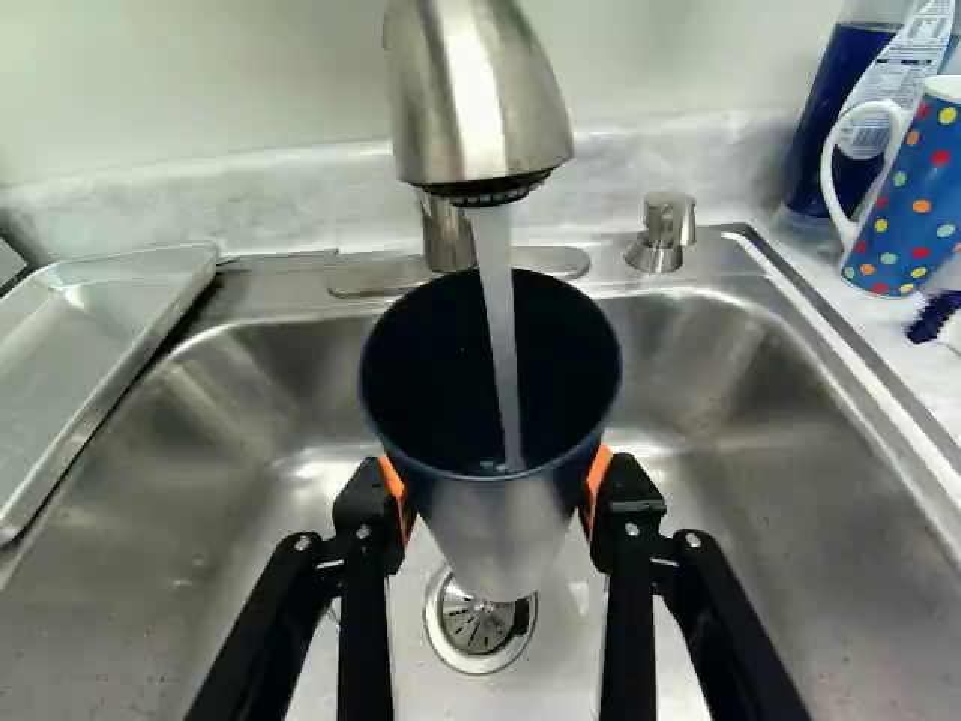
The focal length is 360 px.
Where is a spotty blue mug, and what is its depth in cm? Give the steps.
Pixel: (889, 239)
Edges: (890, 99), (890, 296)
Size in the image = 296 - 99 = 197 px
Real size ≈ 14.8 cm
Distance = focal length * real size / size in the image = 360 * 14.8 / 197 = 27.0 cm
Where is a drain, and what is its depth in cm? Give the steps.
Pixel: (475, 634)
Edges: (426, 610), (526, 642)
Size in the image = sqrt((526 - 426)^2 + (642 - 610)^2) = 105 px
Real size ≈ 10.4 cm
Distance = focal length * real size / size in the image = 360 * 10.4 / 105 = 35.7 cm
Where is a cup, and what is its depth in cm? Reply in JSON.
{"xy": [439, 329], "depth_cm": 14.3}
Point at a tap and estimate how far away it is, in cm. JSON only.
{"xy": [478, 113], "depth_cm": 9.0}
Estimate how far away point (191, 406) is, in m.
0.32
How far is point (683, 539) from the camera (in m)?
0.12
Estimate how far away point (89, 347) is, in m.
0.32
